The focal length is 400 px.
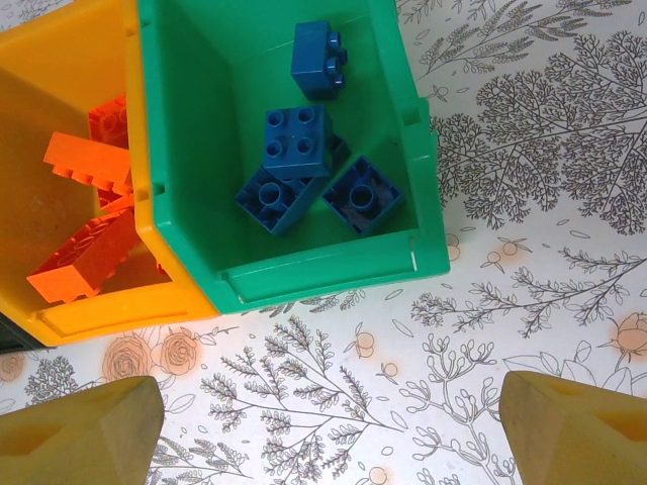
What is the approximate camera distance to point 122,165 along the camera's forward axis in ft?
0.69

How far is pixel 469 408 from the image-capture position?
0.20m

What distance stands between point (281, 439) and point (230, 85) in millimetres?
221

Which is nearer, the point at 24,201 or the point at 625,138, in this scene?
the point at 625,138

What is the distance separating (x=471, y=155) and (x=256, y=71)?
14.8 cm

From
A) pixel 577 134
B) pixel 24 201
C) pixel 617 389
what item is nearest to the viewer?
pixel 617 389

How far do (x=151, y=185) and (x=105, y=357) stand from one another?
0.15 m

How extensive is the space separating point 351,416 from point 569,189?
16.5 cm

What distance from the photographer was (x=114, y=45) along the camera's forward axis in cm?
23.0

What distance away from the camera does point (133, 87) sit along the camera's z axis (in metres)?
0.19

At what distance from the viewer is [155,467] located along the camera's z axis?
243mm

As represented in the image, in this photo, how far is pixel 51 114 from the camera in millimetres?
262

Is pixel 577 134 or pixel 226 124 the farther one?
pixel 226 124

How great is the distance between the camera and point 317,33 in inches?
8.46

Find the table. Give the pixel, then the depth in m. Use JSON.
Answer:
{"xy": [525, 152], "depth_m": 0.209}

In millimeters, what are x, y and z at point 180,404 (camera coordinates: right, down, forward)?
(-91, 101, 244)

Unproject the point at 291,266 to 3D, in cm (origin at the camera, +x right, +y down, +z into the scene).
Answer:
(-1.7, 1.1, 18.8)

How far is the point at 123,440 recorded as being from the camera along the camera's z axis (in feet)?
0.26
